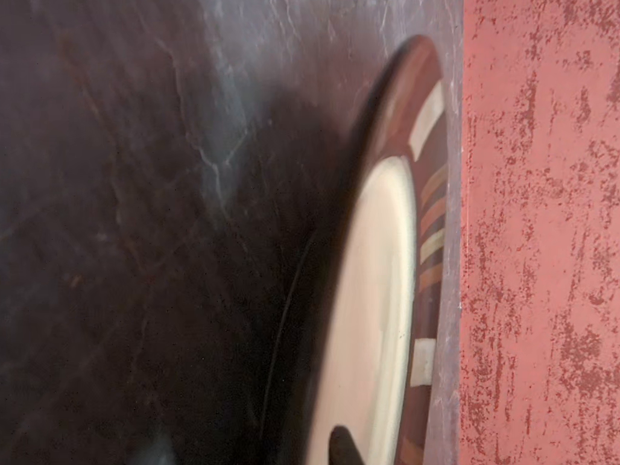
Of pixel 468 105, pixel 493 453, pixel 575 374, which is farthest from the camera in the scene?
pixel 493 453

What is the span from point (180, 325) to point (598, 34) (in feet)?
1.221

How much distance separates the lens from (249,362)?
127 millimetres

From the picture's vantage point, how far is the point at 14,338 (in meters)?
0.070

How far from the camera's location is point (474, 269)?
430 mm

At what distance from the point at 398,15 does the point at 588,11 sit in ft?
0.672

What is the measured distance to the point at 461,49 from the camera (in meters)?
0.333

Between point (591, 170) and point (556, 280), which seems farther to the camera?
point (556, 280)

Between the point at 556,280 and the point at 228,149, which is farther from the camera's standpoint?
the point at 556,280

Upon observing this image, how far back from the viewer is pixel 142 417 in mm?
94

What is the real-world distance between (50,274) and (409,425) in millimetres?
199

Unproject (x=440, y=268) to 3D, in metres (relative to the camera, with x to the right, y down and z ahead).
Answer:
(0.075, 0.019, 0.238)

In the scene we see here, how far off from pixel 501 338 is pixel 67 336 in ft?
1.462

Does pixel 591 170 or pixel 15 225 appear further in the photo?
pixel 591 170

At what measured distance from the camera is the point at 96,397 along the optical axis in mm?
84

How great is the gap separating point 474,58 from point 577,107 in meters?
0.092

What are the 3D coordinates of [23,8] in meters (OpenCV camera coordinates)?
(-0.049, -0.035, 0.066)

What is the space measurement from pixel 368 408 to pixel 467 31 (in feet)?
1.047

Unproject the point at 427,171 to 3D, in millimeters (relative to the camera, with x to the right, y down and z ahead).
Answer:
(55, -27, 193)

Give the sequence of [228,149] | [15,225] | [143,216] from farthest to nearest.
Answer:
1. [228,149]
2. [143,216]
3. [15,225]

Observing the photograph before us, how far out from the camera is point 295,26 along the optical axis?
0.436 feet

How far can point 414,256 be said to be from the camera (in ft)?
0.685

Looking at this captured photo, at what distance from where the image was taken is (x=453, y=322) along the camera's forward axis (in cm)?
38.9
